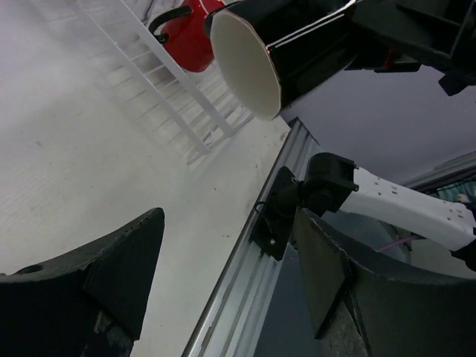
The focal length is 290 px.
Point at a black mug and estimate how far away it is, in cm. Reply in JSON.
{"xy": [278, 47], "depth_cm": 18.7}
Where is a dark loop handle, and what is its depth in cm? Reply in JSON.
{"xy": [181, 11], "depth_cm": 38.4}
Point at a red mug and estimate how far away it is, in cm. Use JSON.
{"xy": [184, 39], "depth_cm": 41.4}
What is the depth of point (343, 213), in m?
0.685
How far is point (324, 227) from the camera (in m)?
0.126
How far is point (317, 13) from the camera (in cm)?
19.4
